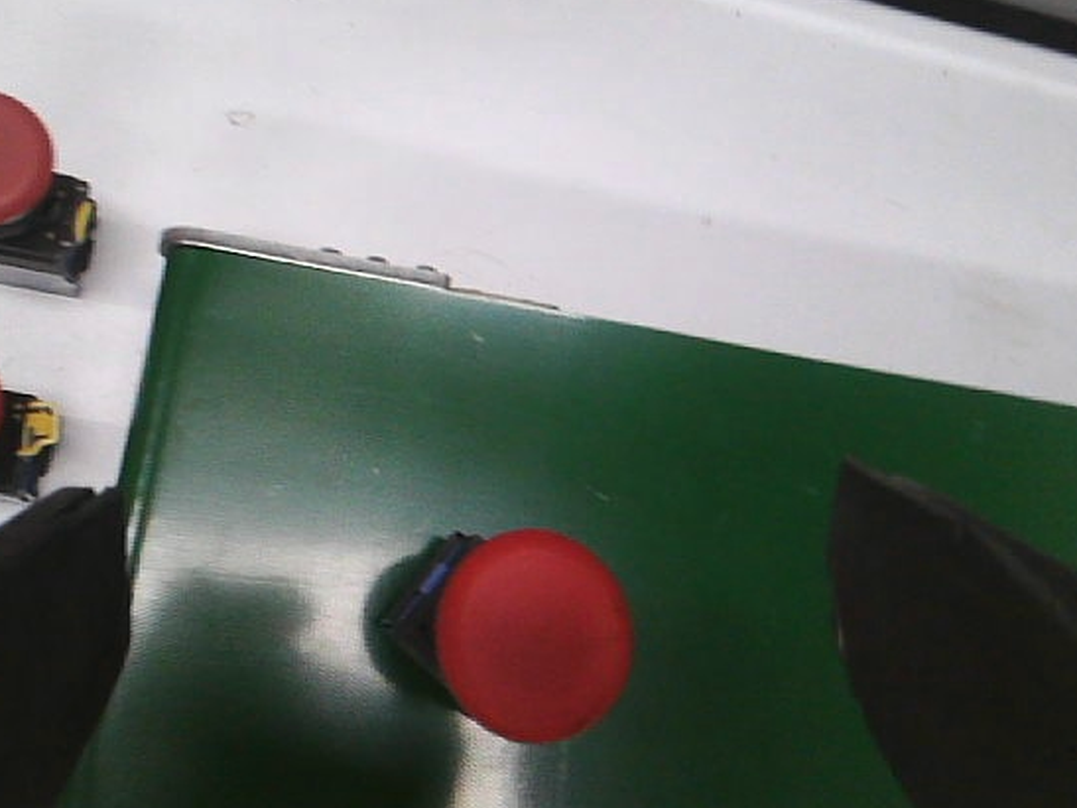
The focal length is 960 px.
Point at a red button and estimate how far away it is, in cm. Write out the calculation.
Position in the image: (536, 627)
Edges: (438, 647), (630, 623)
Size in pixels = sqrt((630 - 438)^2 + (647 - 623)^2) = 193 px
Actual size: about 3.4 cm
Depth = focal length * actual size / size in pixels = 960 * 3.4 / 193 = 16.9 cm
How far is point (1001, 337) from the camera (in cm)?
38.4
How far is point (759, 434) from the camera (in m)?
0.280
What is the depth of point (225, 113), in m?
0.346
